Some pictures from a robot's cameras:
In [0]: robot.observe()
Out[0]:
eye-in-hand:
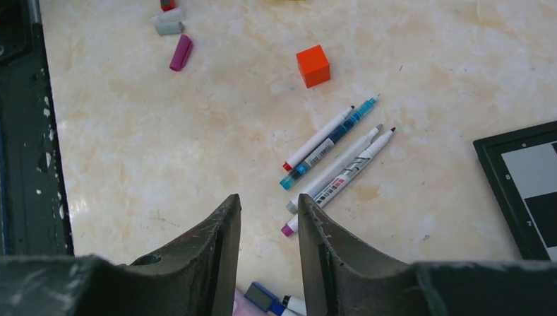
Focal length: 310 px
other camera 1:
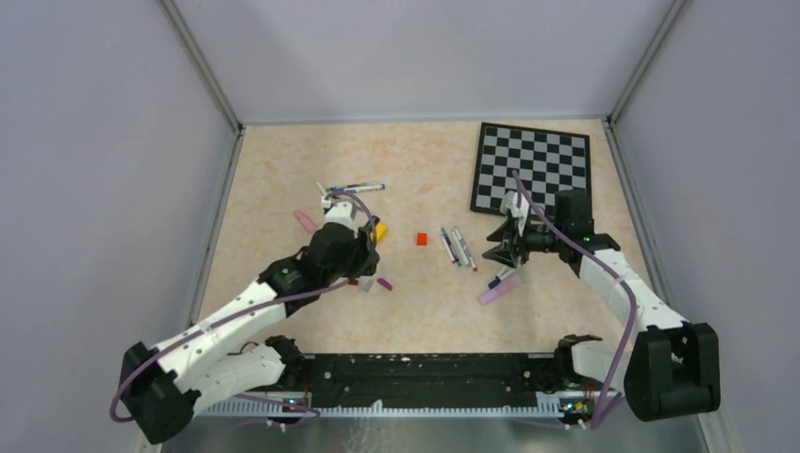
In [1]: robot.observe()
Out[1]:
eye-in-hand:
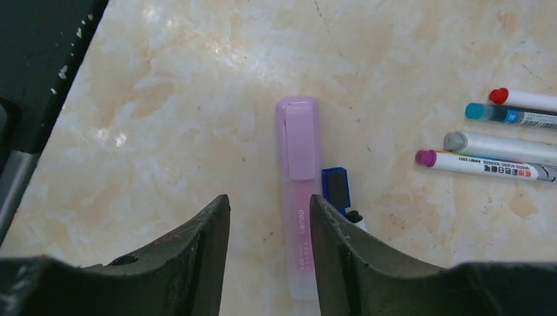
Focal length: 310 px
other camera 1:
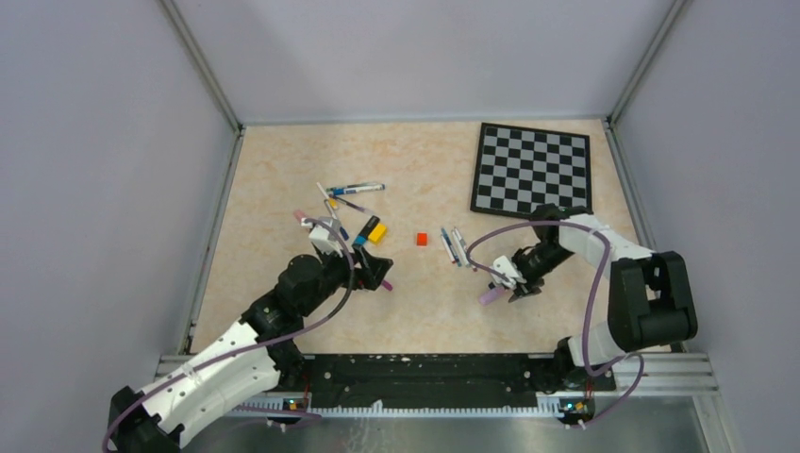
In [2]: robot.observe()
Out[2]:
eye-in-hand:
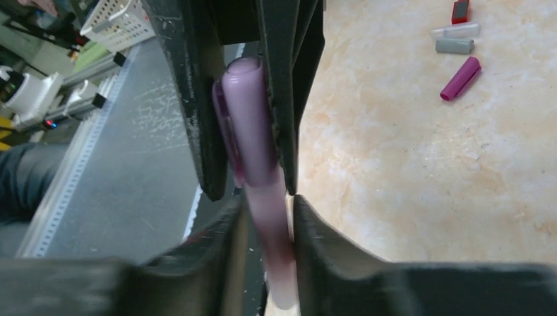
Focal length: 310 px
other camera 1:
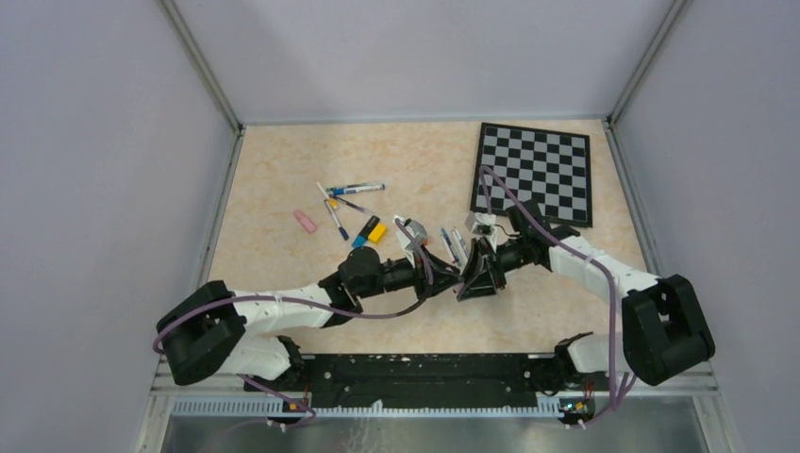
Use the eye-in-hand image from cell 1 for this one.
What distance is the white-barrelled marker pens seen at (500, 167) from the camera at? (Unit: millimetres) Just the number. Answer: 178
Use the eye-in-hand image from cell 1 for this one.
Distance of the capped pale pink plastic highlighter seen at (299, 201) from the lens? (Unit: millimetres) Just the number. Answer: 171
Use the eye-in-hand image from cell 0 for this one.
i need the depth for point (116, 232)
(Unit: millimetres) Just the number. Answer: 290
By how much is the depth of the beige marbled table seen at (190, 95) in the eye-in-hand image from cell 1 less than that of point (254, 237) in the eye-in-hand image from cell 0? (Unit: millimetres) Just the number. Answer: 91
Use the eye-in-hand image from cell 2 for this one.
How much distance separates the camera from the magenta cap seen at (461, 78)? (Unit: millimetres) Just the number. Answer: 263
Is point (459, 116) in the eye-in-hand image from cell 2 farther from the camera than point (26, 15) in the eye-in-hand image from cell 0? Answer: no
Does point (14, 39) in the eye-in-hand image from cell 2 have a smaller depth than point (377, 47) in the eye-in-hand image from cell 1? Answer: no
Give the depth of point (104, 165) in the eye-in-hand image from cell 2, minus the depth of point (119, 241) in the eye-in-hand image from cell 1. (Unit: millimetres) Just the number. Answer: 369
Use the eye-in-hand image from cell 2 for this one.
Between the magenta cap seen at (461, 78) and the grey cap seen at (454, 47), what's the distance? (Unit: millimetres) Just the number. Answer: 41
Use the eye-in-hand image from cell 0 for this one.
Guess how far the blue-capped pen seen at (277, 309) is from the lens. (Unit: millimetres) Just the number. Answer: 237
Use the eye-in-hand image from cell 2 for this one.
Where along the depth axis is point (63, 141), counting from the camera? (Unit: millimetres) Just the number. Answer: 722
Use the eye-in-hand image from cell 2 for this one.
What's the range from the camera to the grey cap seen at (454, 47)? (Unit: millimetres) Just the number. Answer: 283
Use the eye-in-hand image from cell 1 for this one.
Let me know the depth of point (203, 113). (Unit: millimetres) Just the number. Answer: 177
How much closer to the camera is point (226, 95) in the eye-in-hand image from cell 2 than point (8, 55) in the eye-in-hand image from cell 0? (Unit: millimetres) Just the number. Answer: 289
